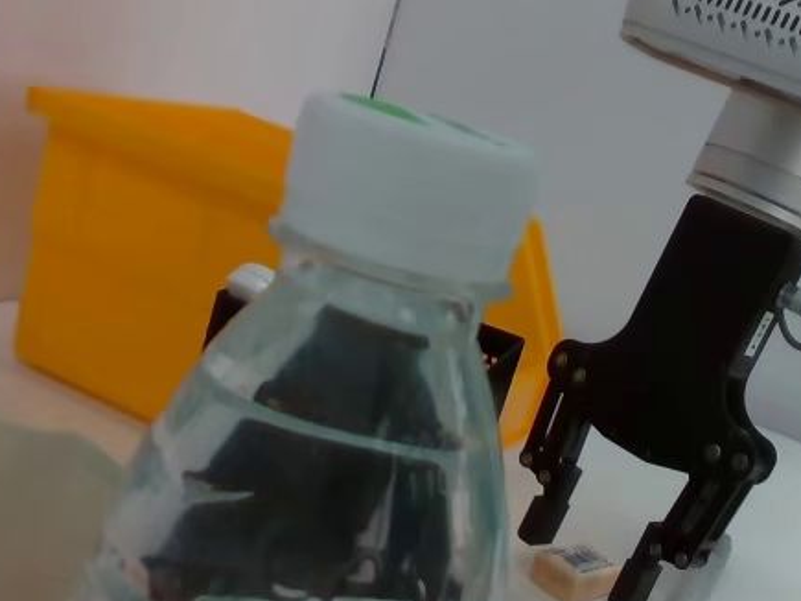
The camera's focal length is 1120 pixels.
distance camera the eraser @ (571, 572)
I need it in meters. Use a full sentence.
From the lens, the eraser @ (571, 572) is about 0.437 meters away.
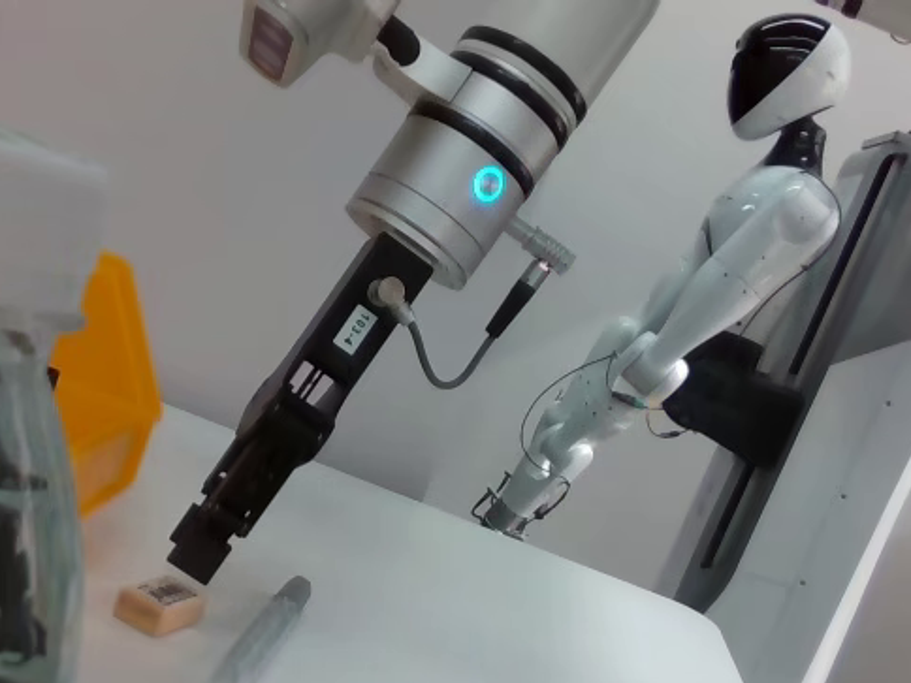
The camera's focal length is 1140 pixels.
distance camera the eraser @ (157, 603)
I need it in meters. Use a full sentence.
From the lens, the eraser @ (157, 603) is about 0.444 meters away.
